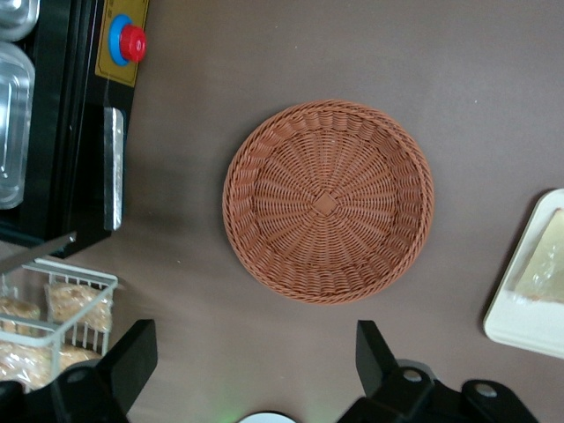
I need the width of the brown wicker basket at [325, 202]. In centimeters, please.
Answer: About 29.2 centimetres
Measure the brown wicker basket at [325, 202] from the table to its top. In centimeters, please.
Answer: About 5.6 centimetres
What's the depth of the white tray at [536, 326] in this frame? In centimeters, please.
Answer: About 56.0 centimetres
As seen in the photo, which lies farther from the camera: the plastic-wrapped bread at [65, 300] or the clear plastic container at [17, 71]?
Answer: The plastic-wrapped bread
